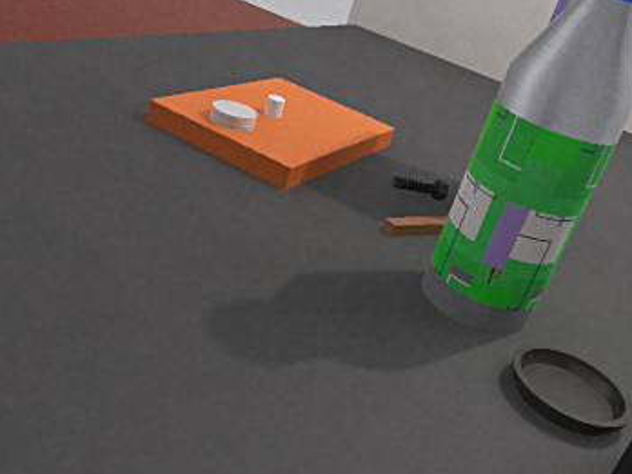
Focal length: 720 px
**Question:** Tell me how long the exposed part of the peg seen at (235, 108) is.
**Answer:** 0.9 cm

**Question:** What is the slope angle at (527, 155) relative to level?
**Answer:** 90°

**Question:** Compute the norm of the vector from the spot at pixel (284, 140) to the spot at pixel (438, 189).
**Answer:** 11.1 cm

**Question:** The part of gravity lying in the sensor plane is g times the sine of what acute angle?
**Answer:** 64°

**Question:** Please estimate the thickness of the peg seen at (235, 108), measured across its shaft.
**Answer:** 3.0 cm

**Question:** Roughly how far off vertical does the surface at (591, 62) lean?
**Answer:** 25°

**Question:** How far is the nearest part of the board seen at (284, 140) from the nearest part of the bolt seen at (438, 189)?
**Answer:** 3.8 cm

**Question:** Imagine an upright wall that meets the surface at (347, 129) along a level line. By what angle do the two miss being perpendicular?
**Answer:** 0°

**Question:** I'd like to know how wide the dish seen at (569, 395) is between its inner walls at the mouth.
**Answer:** 4.8 cm

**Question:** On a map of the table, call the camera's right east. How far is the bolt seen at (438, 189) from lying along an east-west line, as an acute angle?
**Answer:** 12°

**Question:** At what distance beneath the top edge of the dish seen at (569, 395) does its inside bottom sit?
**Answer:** 0.7 cm

